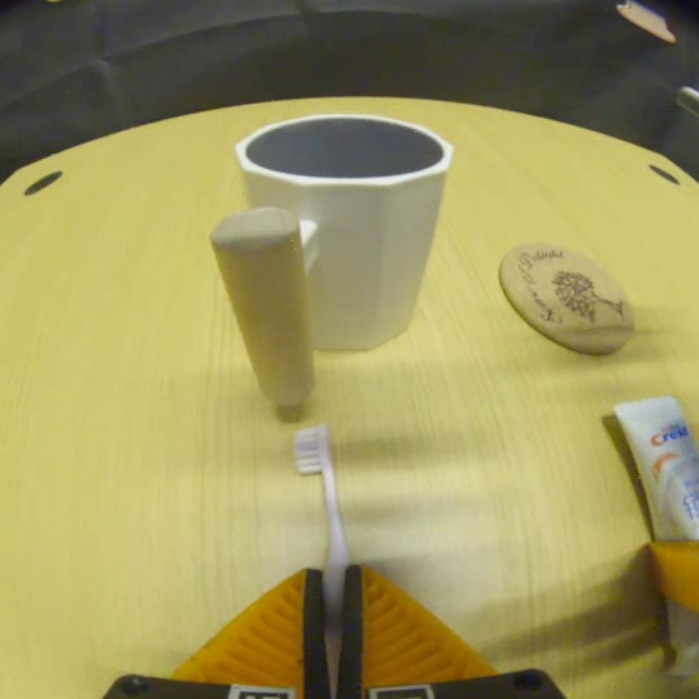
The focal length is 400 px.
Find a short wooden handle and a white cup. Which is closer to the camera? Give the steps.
Short wooden handle: pixel (256, 235), depth ~ 8.9 cm
White cup: pixel (352, 169), depth ~ 16.5 cm
Compare the depths: 8.9 < 16.5
Closer to the camera: short wooden handle
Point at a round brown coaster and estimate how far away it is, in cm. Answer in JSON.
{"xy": [568, 298], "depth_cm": 20.5}
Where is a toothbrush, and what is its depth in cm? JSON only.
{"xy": [313, 457], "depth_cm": 17.4}
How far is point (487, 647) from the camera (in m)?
0.131
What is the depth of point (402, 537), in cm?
15.8
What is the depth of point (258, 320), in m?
0.112
